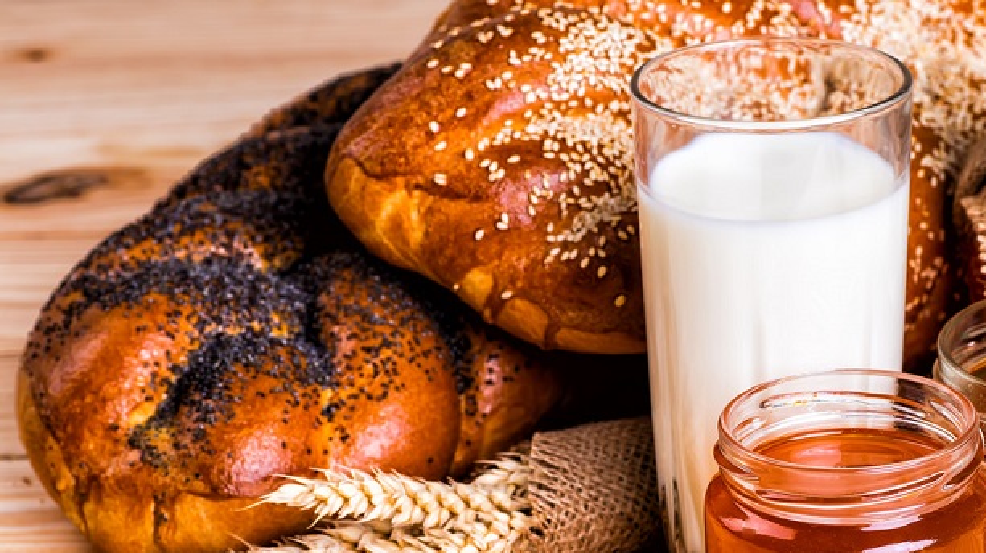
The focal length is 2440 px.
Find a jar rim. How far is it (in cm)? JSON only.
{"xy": [848, 412], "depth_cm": 57.6}
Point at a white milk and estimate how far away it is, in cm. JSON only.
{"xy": [761, 282], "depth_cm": 59.0}
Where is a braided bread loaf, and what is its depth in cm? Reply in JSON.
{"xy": [254, 356], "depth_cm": 65.6}
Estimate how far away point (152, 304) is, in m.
0.668
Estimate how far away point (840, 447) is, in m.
0.565
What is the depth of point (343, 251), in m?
0.703
